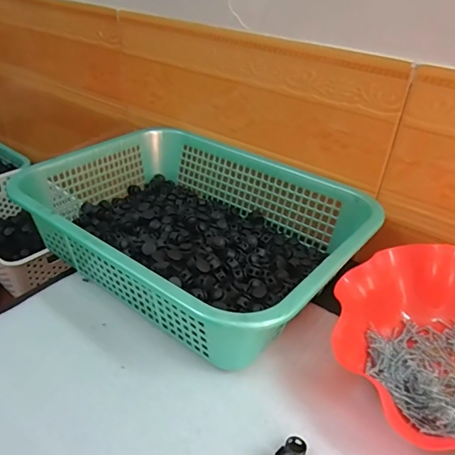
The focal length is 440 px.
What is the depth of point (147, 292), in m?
0.495
